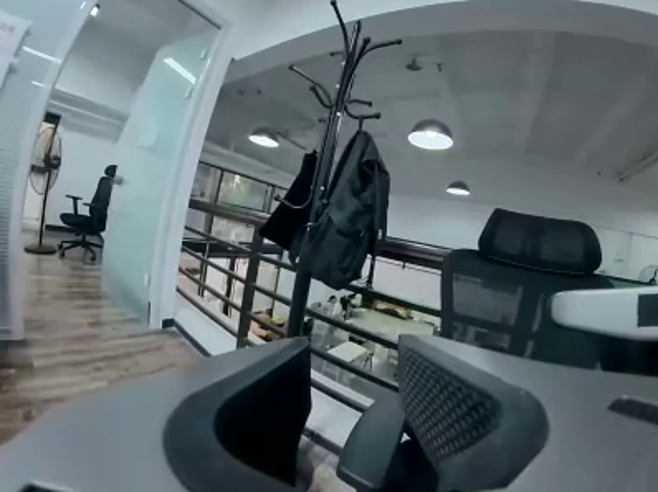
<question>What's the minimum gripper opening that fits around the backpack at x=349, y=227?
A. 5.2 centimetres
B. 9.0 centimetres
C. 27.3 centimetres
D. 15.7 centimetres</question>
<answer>D</answer>
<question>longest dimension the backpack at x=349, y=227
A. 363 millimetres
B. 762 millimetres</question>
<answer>A</answer>
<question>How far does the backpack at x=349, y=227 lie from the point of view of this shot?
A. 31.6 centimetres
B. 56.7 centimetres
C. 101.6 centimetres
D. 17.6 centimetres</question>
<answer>B</answer>
